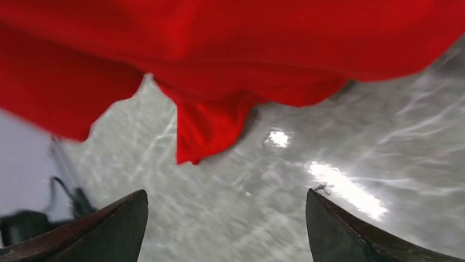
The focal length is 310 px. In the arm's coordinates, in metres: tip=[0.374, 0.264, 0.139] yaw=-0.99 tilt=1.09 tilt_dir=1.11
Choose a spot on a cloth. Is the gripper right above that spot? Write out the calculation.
Cloth: pixel (58, 59)
Going straight down, the gripper lands at: (344, 183)
Offset right in the picture ≈ -0.043 m
Offset up in the picture ≈ 0.063 m
Picture right, in the arm's axes = (cos(yaw), sin(yaw)) = (cos(-0.99), sin(-0.99)) = (0.549, -0.836)
Picture up, in the arm's axes = (-sin(yaw), cos(yaw)) = (0.836, 0.549)
Move = offset right × picture right + offset up × picture up = -0.043 × (0.549, -0.836) + 0.063 × (0.836, 0.549) = (0.029, 0.071) m
New position = tip + move = (0.374, 0.264) + (0.029, 0.071) = (0.403, 0.335) m
Distance to move = √(0.029² + 0.071²) = 0.077 m
Lined up (within 0.02 m)? 0.077 ≥ 0.02, so no
